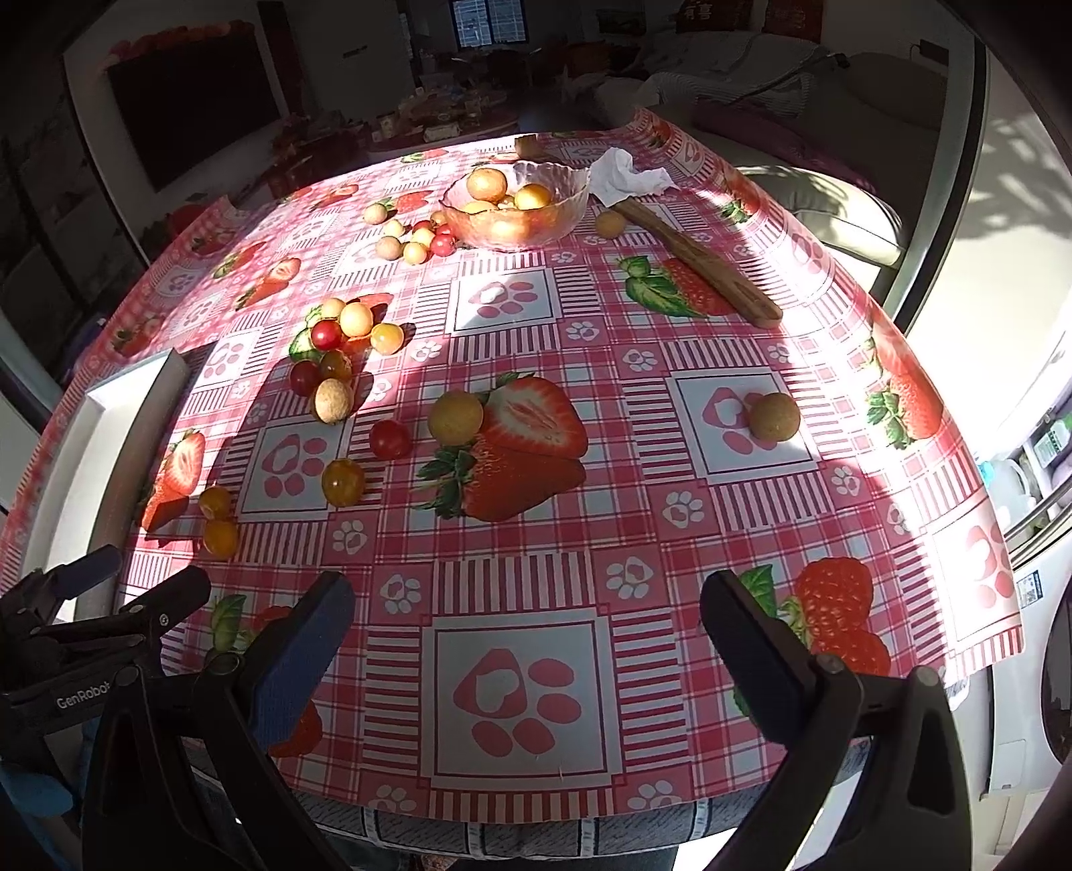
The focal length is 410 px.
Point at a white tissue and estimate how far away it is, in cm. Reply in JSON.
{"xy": [612, 179], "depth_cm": 32.6}
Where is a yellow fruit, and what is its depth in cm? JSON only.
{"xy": [455, 419], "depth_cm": 18.9}
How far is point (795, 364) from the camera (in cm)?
20.8
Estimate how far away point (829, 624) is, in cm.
12.9
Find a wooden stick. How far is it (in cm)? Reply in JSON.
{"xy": [731, 285], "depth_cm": 24.0}
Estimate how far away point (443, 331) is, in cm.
25.2
